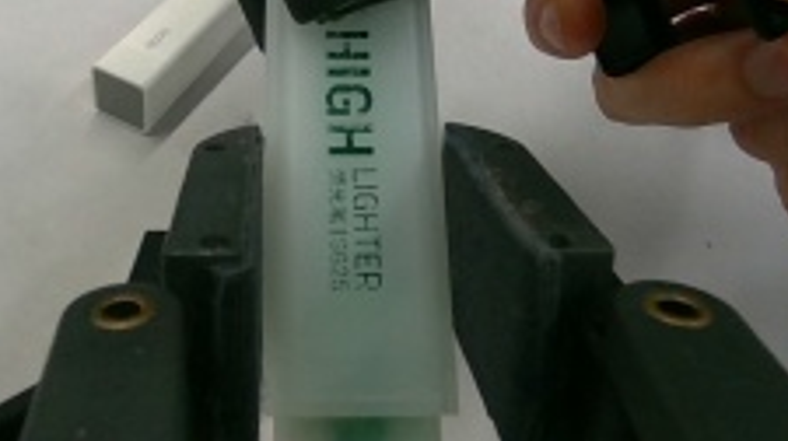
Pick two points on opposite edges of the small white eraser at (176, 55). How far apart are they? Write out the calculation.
True size: about 3.1 cm
Edge pixels: (145, 21), (208, 91)
Size in the image = sqrt((208 - 145)^2 + (91 - 21)^2) = 94 px
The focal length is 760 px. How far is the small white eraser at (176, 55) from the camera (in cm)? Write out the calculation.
Depth = focal length * true size / size in the image = 760 * 3.1 / 94 = 25.1 cm
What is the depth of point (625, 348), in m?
0.065
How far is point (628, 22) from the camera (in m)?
0.148
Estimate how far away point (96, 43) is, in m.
0.256
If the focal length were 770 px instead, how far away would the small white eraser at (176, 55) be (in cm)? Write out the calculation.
Depth = focal length * true size / size in the image = 770 * 3.1 / 94 = 25.4 cm
